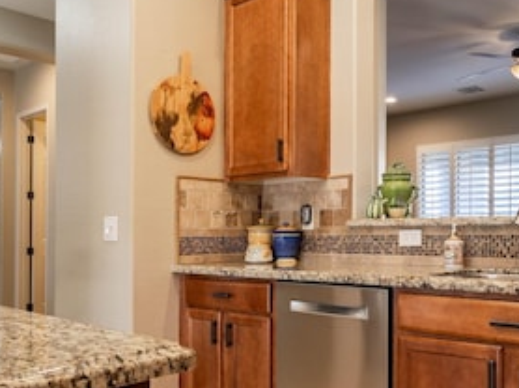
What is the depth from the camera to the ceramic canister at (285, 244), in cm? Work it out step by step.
Edges: (287, 225), (287, 268)
Physical size parallel to the image plane ≈ 23.0 cm
Apparent size = 268 - 225 = 43 px
Focal length ≈ 600 px
Distance from the camera = focal length · physical size / apparent size = 600 · 23.0 / 43 = 320.9 cm
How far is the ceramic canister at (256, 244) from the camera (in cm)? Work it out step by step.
Edges: (258, 224), (258, 265)
Physical size parallel to the image plane ≈ 21.8 cm
Apparent size = 265 - 224 = 41 px
Distance from the camera = focal length · physical size / apparent size = 600 · 21.8 / 41 = 319.0 cm
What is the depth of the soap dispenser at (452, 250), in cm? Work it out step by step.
Edges: (454, 222), (453, 272)
Physical size parallel to the image plane ≈ 21.2 cm
Apparent size = √((454 - 453)² + (272 - 222)²) = 50 px
Distance from the camera = focal length · physical size / apparent size = 600 · 21.2 / 50 = 254.4 cm
